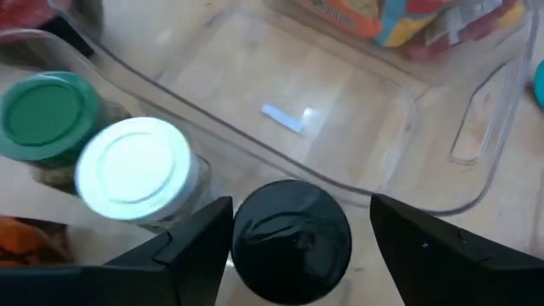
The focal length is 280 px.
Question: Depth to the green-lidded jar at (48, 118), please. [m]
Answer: approx. 0.116 m

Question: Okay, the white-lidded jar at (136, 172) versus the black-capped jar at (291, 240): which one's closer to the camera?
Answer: the black-capped jar

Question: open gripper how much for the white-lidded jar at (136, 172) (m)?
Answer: approx. 0.044 m

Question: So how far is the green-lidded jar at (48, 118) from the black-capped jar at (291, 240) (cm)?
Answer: approx. 11.4 cm

